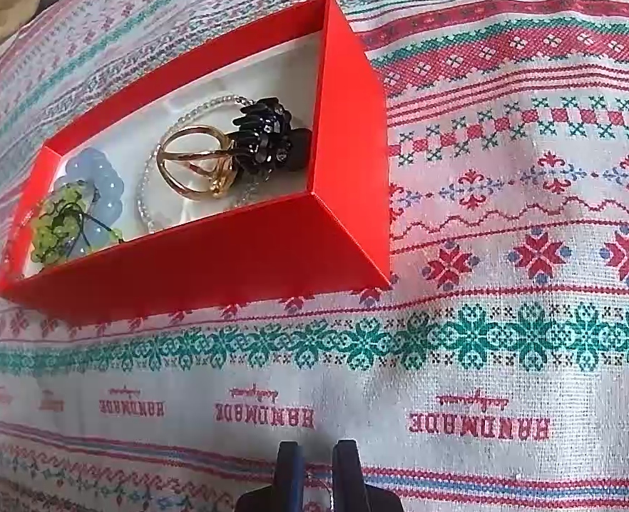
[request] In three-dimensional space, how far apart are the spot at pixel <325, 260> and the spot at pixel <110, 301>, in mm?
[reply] 103 mm
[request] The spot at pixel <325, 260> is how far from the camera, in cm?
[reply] 13.0 cm
